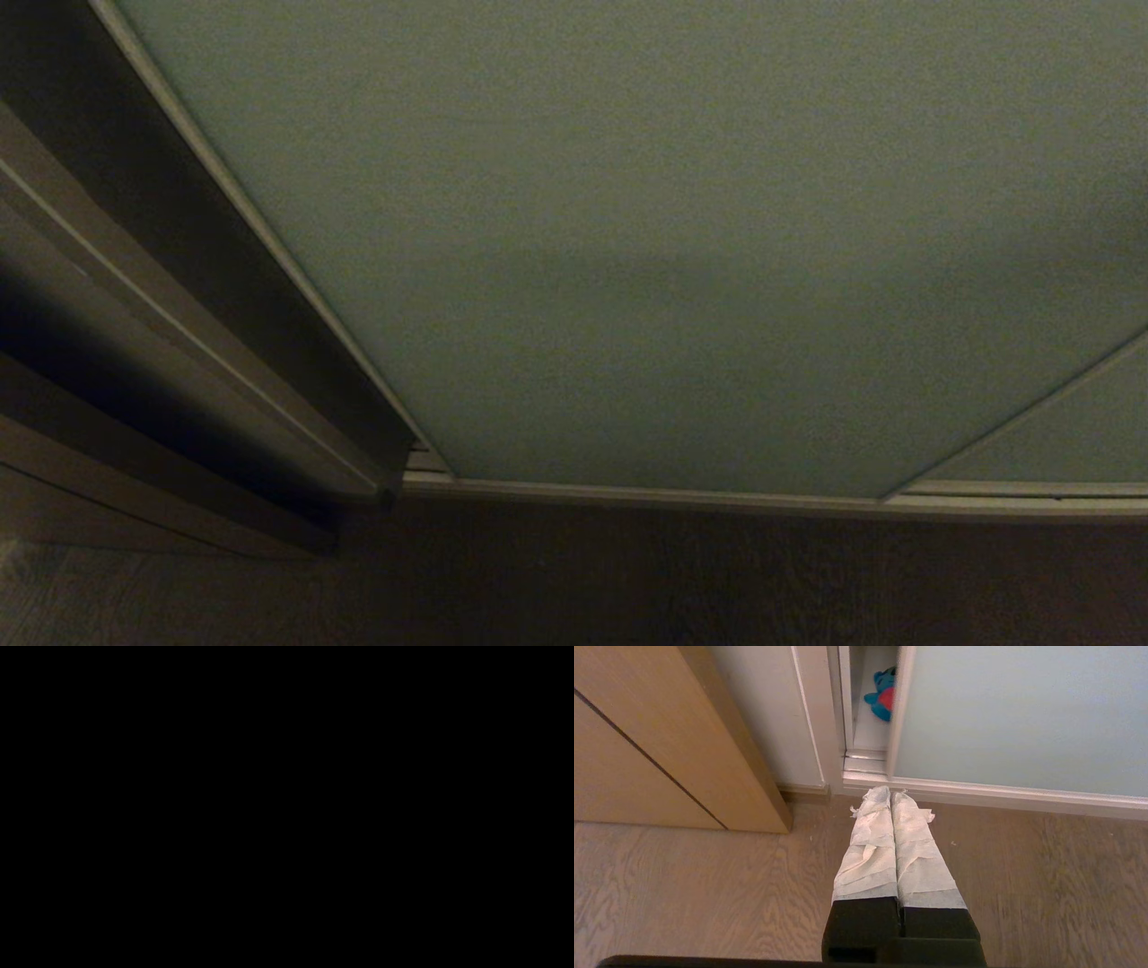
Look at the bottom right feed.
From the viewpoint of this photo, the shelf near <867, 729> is 0.78 m away.
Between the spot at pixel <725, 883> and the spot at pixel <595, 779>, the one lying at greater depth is the spot at pixel <725, 883>.
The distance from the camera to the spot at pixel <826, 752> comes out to 0.62 m.
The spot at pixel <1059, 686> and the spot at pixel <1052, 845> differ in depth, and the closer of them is the spot at pixel <1059, 686>.
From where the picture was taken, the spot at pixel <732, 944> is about 0.63 m away.
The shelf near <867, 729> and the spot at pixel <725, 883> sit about 0.51 m from each other.
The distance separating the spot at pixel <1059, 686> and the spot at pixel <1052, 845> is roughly 0.43 m.
